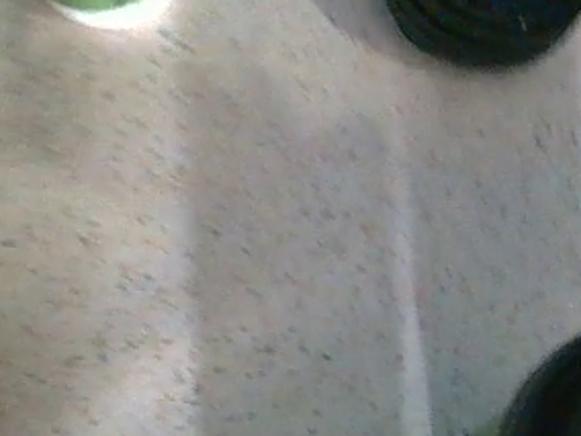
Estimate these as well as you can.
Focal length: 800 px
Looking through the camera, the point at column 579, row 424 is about 17.3 centimeters away.
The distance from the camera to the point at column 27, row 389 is 28.0 centimeters.
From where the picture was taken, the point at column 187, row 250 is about 30.5 centimeters away.
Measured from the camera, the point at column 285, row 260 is 30.7 centimeters away.
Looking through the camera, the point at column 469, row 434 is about 29.0 centimeters away.
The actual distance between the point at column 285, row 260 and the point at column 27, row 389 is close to 10.4 centimeters.
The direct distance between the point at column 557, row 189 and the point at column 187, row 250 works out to 15.4 centimeters.
